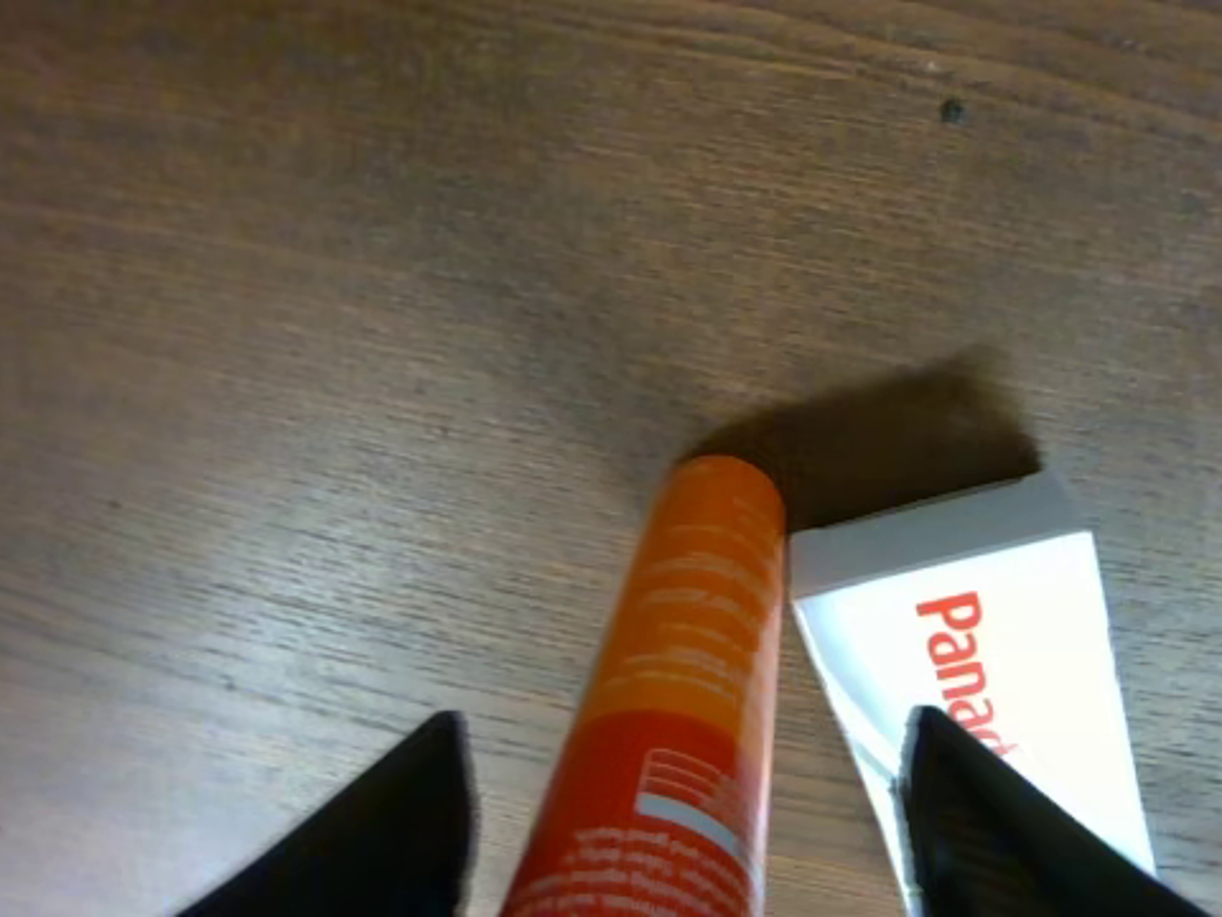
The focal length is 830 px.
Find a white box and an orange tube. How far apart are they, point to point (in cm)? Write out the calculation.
White box: at (943, 589), depth ≈ 14.0 cm
Orange tube: at (650, 829), depth ≈ 8.1 cm
Difference across the image ≈ 4.8 cm
Depth difference = 14.0 - 8.1 = 5.9 cm
Distance = √(difference across the image² + depth difference²) = √(4.8² + 5.9²) = 7.6 cm
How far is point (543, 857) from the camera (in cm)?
8.1
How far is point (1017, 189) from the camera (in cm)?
13.7
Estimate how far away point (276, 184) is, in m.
0.154
